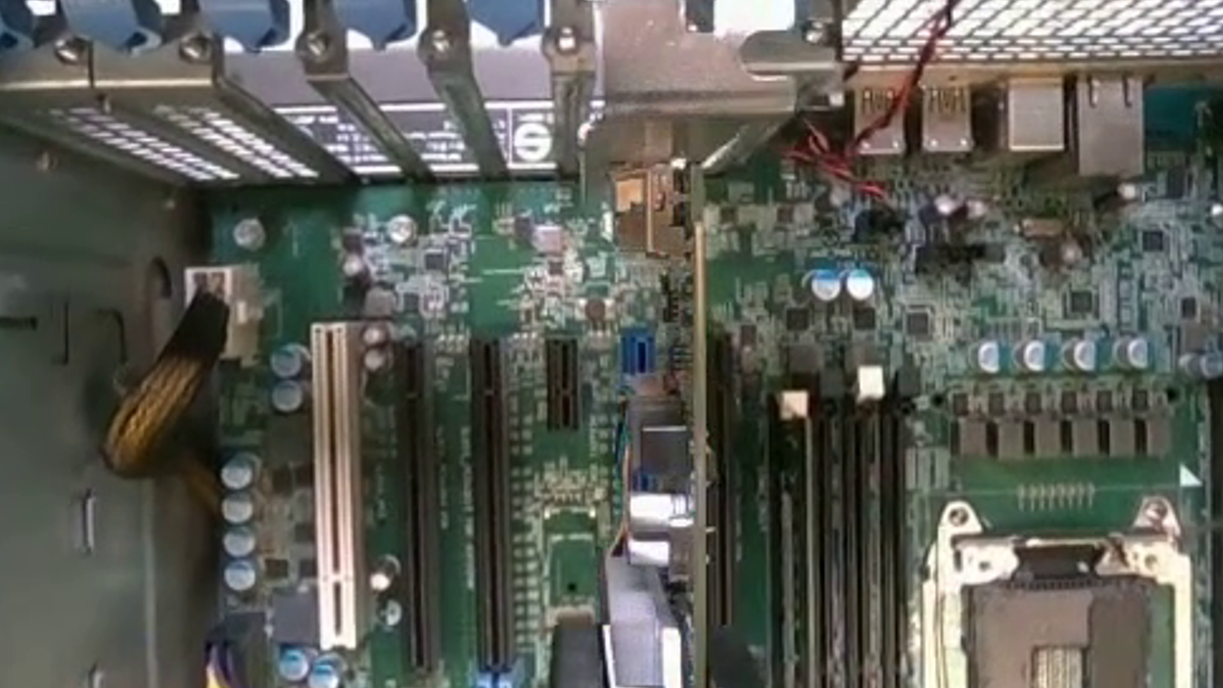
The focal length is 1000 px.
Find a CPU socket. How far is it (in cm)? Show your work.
Pixel: (1055, 659)
Endpoints: (918, 660), (1193, 653)
Size in the image = √((1193 − 918)² + (660 − 653)²) = 275 px
Real size ≈ 7.8 cm
Distance from the camera = focal length × real size ÷ size in the image = 1000 × 7.8 ÷ 275 = 28.4 cm
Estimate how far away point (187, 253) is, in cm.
27.0
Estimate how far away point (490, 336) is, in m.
0.272
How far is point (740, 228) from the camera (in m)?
0.273
